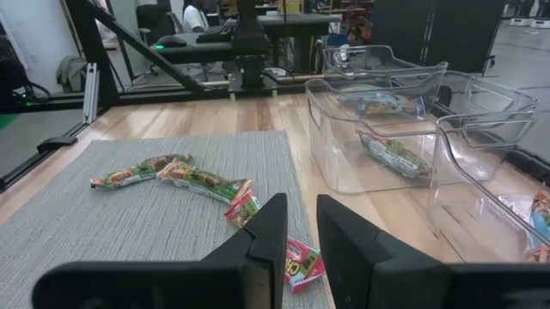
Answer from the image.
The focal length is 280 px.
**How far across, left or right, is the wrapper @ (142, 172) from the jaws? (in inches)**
Left by 7.9 in

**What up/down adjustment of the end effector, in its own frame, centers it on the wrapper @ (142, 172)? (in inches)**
Down by 4.1 in

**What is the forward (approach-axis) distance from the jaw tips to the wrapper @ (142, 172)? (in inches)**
10.5 in

